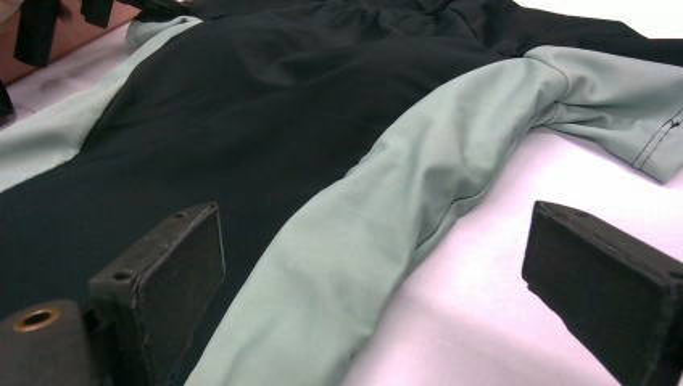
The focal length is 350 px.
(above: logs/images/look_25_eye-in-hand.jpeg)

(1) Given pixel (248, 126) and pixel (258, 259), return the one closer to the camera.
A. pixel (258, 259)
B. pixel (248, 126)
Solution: A.
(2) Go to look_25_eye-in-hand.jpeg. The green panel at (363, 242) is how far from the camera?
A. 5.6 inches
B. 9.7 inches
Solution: A.
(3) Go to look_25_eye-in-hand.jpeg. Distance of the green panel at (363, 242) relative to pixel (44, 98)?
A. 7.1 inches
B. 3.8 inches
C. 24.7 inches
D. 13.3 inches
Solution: D.
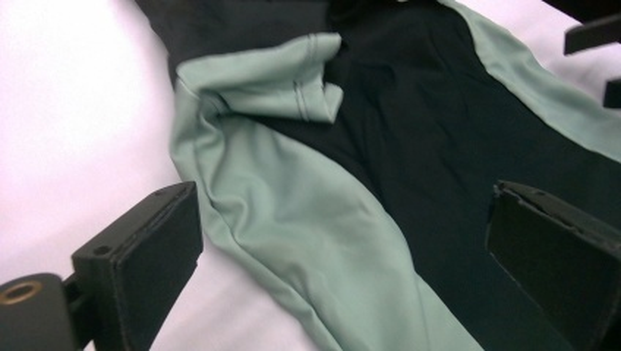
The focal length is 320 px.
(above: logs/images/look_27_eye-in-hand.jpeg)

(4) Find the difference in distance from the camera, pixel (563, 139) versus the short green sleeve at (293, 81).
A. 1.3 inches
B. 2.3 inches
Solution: B.
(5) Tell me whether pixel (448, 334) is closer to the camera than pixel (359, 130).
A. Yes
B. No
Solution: A.
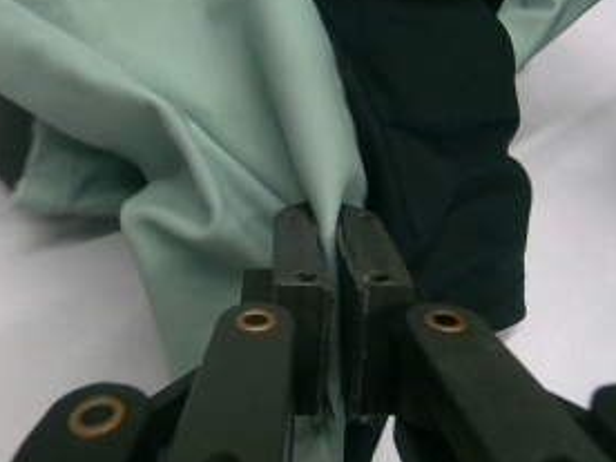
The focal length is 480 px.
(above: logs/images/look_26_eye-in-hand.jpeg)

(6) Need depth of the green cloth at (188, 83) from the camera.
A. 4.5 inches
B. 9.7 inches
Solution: A.
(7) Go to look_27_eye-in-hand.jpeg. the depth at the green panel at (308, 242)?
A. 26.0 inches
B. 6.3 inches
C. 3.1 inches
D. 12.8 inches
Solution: B.
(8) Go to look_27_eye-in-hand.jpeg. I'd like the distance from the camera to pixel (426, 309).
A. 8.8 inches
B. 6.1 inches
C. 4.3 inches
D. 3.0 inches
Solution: B.
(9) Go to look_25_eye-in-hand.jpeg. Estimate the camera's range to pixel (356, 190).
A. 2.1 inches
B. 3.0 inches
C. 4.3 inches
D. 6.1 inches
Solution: D.
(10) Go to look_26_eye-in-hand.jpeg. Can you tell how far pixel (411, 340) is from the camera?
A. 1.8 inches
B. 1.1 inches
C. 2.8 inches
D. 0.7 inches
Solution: C.
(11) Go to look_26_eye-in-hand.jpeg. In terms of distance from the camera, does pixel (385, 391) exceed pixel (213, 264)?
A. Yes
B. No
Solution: B.
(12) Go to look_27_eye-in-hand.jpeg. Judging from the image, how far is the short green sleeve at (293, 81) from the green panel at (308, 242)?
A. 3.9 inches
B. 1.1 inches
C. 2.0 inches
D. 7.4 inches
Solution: A.
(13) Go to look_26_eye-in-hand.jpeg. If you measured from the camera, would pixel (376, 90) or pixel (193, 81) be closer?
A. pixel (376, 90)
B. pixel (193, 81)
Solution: B.
